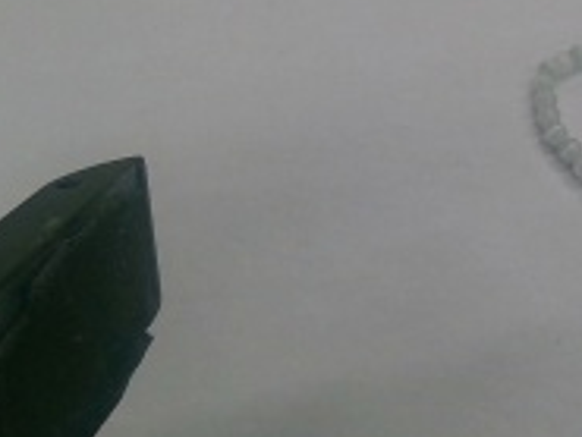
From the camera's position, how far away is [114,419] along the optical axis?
0.429ft

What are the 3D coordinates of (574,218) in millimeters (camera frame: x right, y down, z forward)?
(64, 0, 148)

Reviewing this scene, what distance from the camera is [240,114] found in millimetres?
172

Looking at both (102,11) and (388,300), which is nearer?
(388,300)

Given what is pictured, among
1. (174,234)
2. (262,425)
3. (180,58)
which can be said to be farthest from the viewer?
(180,58)

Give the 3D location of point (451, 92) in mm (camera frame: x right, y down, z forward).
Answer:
(42, -33, 172)

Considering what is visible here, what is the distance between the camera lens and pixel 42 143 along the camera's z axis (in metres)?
0.170

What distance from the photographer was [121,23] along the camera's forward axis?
194mm

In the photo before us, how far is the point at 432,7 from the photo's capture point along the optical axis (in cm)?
19.2

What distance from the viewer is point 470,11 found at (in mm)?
191

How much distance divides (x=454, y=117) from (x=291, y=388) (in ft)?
0.259

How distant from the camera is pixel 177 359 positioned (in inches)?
5.38

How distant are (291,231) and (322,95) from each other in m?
0.042

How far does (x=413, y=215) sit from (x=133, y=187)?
80 mm

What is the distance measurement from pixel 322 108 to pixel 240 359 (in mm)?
68

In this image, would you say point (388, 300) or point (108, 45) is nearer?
point (388, 300)

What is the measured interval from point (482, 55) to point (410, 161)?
1.73 inches

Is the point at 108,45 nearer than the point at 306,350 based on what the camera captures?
No

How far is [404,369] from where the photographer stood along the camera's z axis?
13.2 centimetres

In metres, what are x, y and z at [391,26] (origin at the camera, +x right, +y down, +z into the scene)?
(0.028, -0.054, 0.188)

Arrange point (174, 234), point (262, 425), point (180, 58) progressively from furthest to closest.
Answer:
point (180, 58), point (174, 234), point (262, 425)

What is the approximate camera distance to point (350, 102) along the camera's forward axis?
6.80 inches
